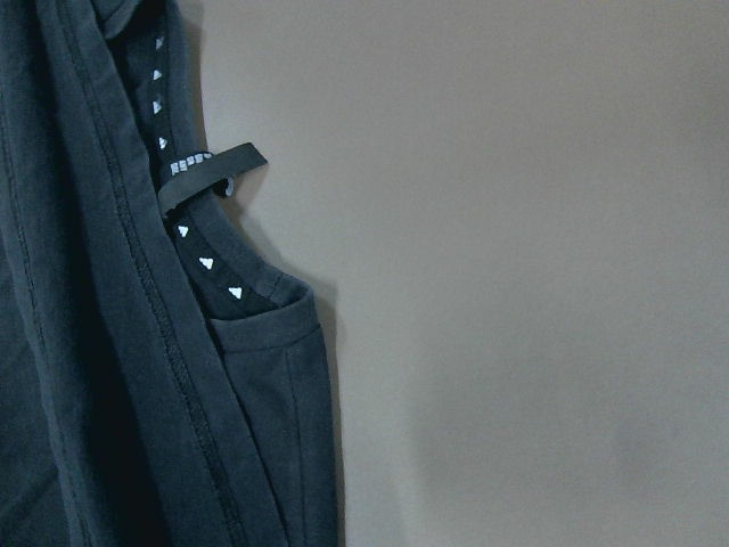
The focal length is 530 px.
1. Less than 59 cm between the lens and the surface at (x=216, y=49)?
Yes.
2. How far off is the surface at (x=216, y=49) from the surface at (x=632, y=197)?
Roughly 22.7 cm.
3. depth from camera for the surface at (x=288, y=353)
Roughly 23.0 cm.
